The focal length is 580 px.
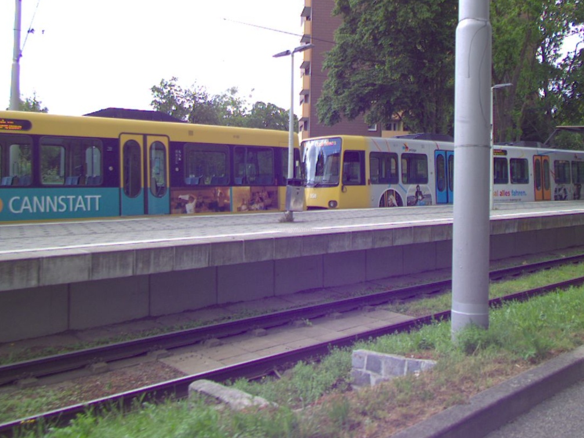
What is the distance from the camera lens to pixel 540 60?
41582 millimetres

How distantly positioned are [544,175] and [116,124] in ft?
68.8

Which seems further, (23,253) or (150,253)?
(150,253)

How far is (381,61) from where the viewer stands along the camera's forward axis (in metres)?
32.7

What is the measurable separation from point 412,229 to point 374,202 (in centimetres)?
913

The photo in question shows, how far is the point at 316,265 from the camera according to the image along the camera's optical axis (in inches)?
421

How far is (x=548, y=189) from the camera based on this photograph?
2768 centimetres

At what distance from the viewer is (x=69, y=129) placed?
1336 centimetres

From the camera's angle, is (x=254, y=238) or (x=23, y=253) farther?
(x=254, y=238)

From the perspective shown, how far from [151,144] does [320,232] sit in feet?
22.6

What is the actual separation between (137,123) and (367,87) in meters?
18.3

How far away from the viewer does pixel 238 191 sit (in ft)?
54.9

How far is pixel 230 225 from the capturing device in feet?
36.8

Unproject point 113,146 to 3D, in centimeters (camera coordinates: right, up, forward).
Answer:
(-447, 174, 1410)

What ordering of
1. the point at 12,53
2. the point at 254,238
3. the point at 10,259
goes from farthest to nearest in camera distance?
1. the point at 12,53
2. the point at 254,238
3. the point at 10,259

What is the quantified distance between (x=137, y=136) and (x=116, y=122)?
65 cm

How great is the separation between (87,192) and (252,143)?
523 cm

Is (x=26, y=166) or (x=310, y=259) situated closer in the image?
(x=310, y=259)

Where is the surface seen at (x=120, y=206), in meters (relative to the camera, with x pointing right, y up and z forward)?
(-4.31, 0.32, 14.25)

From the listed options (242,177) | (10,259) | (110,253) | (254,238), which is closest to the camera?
(10,259)

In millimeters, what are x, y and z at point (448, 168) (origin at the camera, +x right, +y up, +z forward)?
(6181, 1957, 23080)

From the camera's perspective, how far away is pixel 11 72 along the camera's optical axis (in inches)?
622

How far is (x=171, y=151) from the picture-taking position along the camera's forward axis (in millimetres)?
15228
